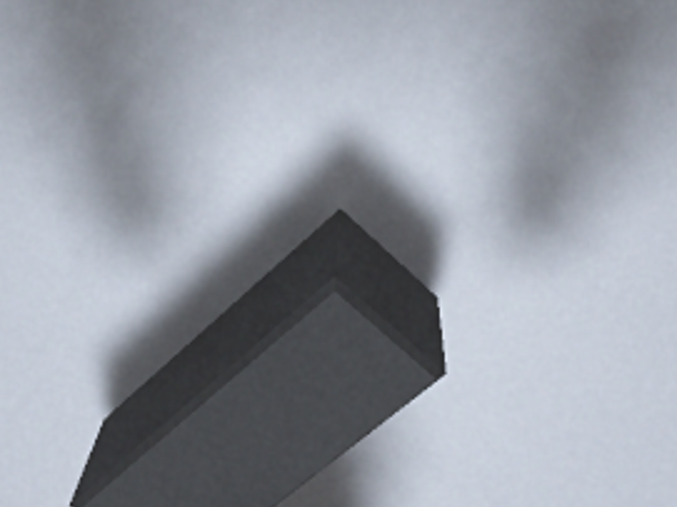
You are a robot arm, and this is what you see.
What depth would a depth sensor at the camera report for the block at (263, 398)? Depth: 5.3 in.
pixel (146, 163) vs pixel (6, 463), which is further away It's pixel (6, 463).
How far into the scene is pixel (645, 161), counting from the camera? Roughly 5.5 in.
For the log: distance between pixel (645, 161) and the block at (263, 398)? Just about 2.6 in.
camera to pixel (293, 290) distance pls Roughly 5.3 in from the viewpoint.
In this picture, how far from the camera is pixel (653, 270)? Maybe 5.8 in.
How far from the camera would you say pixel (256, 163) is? Estimated at 5.6 in.
